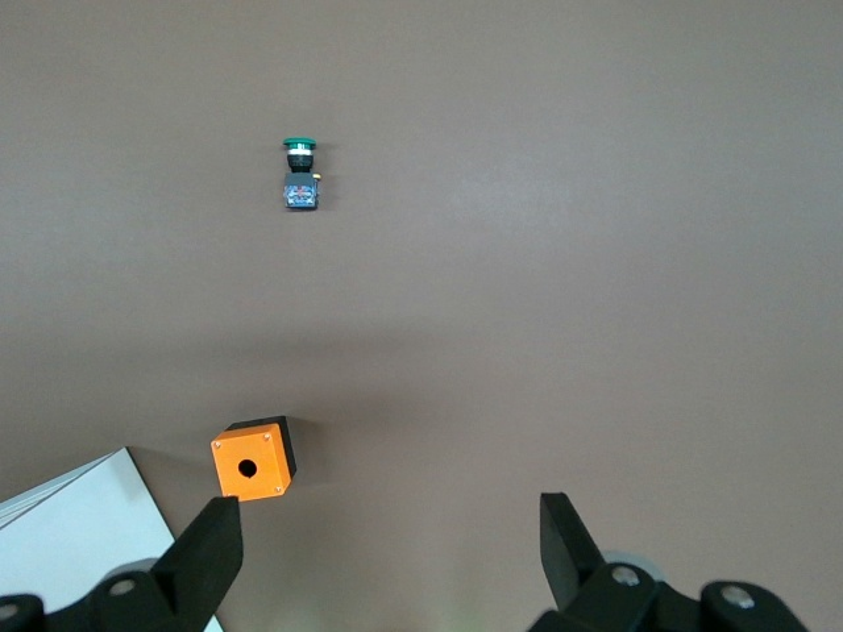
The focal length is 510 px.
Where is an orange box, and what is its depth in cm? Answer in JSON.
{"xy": [253, 450], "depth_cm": 59.5}
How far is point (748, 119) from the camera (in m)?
0.594
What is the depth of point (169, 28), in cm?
59.4
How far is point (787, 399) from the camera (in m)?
0.637
